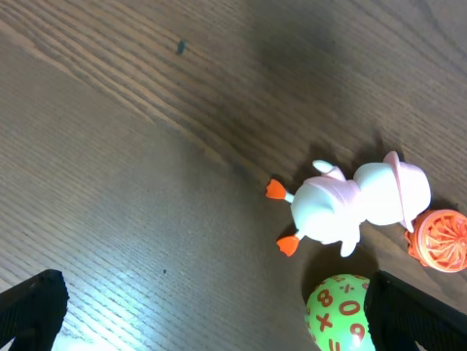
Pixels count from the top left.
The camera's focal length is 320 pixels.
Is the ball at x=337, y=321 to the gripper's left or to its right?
Right
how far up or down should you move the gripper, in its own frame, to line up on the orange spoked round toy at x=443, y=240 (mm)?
Down 90 millimeters
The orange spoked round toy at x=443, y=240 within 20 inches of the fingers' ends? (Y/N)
Y
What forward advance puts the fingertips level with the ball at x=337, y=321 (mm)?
80 millimeters
